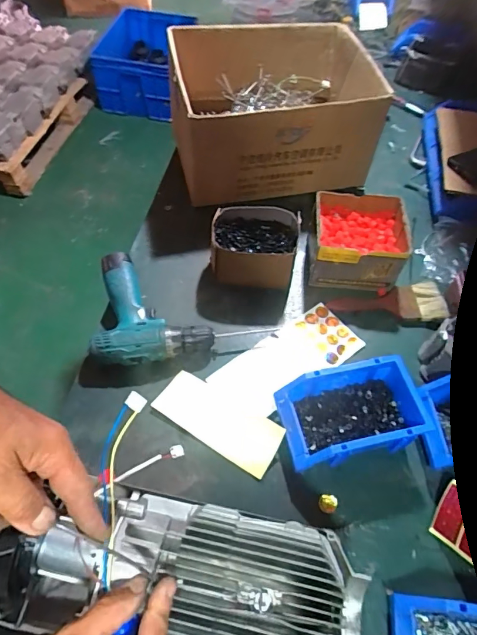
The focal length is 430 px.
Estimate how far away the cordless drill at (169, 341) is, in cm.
70.3
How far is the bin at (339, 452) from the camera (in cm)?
59.7
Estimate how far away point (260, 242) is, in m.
0.707
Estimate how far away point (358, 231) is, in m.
0.711
